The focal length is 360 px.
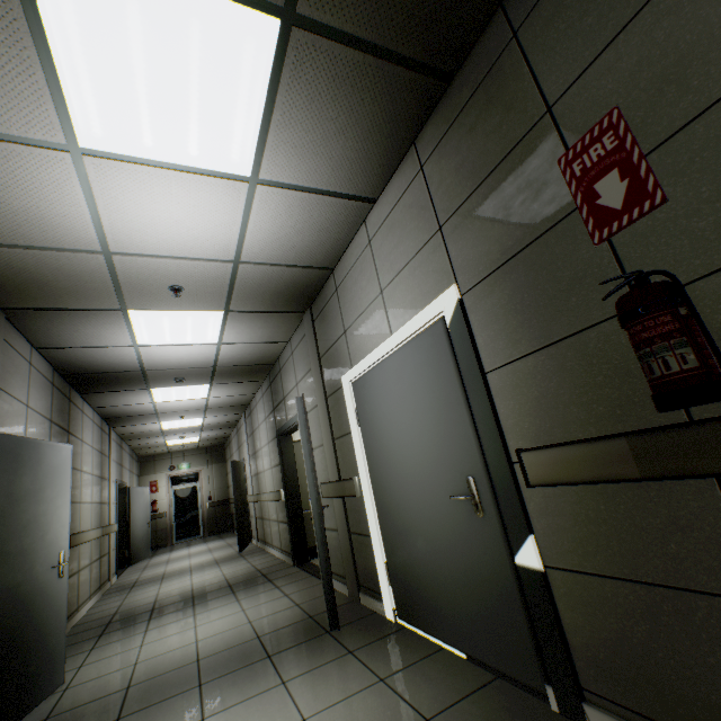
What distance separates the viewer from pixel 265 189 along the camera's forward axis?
2.62 meters

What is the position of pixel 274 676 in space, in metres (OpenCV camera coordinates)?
(-0.61, 2.22, 2.54)

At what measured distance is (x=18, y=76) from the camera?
1.69 meters

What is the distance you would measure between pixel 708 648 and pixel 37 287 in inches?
186

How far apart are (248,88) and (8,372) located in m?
3.59

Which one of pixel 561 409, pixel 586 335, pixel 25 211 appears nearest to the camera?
pixel 586 335

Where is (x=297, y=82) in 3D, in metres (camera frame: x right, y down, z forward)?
(-0.34, -1.51, 1.96)

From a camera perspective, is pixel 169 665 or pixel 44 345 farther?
pixel 44 345

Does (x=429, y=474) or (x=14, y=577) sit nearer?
(x=429, y=474)

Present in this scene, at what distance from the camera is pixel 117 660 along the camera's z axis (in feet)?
11.2

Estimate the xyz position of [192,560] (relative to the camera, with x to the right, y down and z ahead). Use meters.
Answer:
(-4.00, 4.75, 8.55)

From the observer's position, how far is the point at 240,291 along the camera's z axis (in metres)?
3.86

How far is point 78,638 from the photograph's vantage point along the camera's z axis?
435cm

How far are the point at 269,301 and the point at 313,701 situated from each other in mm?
3489

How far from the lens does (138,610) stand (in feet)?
16.7

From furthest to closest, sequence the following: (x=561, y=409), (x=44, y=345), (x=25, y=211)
1. (x=44, y=345)
2. (x=25, y=211)
3. (x=561, y=409)

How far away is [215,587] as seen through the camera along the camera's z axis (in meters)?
5.45

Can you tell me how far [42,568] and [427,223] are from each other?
13.5 ft

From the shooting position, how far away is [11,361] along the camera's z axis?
3.59 metres

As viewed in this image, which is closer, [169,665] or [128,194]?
[128,194]

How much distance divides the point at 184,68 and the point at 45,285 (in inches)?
96.3

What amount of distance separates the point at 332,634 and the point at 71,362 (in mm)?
4517

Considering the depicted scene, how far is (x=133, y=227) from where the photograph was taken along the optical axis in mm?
2707
